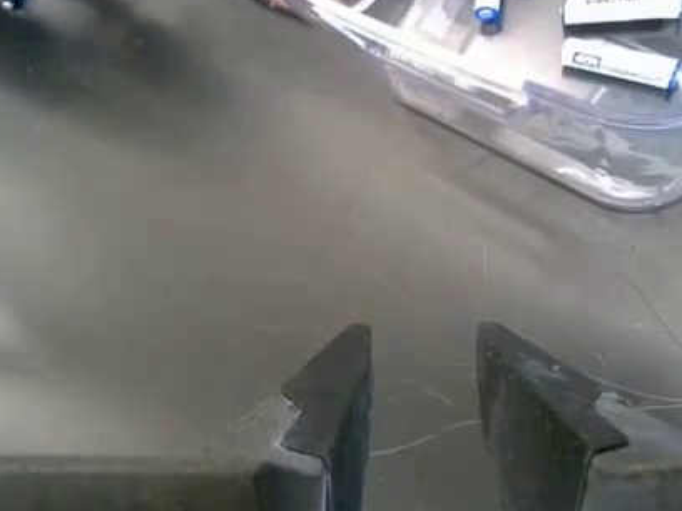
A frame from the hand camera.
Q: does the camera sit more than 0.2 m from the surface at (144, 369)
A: yes
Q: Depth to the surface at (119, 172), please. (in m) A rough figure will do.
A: approximately 0.33 m
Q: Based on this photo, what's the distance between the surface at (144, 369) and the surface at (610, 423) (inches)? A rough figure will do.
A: approximately 11 in
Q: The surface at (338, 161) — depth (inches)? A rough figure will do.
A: approximately 10 in
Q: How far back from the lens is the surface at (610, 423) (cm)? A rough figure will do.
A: approximately 7 cm
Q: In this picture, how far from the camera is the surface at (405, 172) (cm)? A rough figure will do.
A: approximately 25 cm
